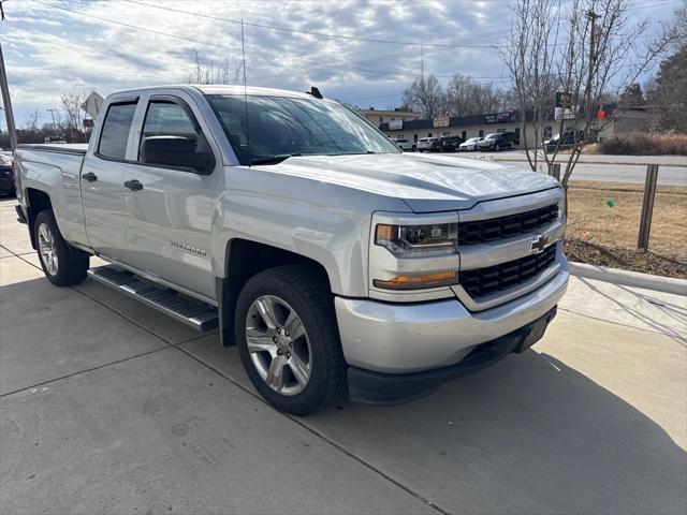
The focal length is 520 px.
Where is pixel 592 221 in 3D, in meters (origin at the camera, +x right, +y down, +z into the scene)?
(4.33, -0.63, 9.07)

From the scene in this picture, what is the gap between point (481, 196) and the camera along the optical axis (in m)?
2.63

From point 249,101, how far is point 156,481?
2538 millimetres

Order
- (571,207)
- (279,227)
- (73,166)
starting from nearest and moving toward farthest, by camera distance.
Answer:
(279,227) < (73,166) < (571,207)

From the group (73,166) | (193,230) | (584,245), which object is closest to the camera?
(193,230)

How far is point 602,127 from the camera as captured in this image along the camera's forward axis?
718 cm

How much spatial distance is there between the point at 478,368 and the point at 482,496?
1.98 ft

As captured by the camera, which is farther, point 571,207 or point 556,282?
point 571,207

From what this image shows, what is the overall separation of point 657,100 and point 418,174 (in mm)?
55071

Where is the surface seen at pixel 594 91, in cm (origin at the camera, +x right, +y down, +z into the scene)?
(328, -217, 682)

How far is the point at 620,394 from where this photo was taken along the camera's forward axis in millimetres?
3471

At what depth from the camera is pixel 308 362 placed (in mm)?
2955

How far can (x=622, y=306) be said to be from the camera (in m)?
5.09

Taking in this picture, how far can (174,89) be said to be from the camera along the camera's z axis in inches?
148

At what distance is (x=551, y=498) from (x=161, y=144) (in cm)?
292

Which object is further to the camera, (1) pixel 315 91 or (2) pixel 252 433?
(1) pixel 315 91

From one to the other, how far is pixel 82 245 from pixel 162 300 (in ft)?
5.31

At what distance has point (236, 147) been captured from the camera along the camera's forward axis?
331cm

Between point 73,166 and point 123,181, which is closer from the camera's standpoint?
point 123,181

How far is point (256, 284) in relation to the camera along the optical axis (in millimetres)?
3070

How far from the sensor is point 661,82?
44281 mm

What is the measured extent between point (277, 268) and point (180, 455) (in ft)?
3.71

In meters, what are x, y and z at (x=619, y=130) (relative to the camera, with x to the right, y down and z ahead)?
(31.83, -14.65, 60.00)
